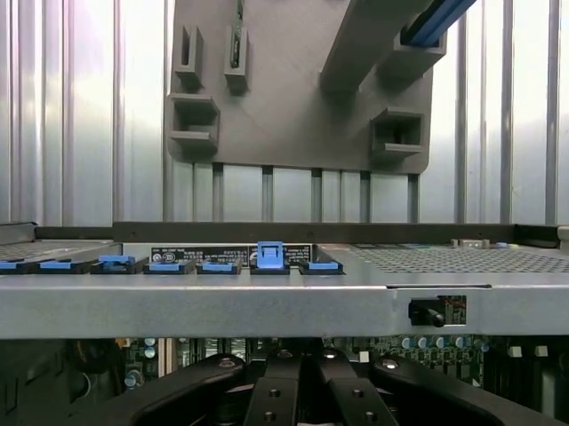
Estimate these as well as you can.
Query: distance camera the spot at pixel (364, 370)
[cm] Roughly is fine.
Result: 10 cm
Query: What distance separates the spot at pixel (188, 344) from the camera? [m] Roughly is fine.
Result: 0.26 m
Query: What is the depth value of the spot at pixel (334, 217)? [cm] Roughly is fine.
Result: 29 cm
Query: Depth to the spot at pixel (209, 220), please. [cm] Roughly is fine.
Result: 28 cm
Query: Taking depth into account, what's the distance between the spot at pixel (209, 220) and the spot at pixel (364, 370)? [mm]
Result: 200 mm
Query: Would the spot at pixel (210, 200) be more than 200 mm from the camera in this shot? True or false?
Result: True
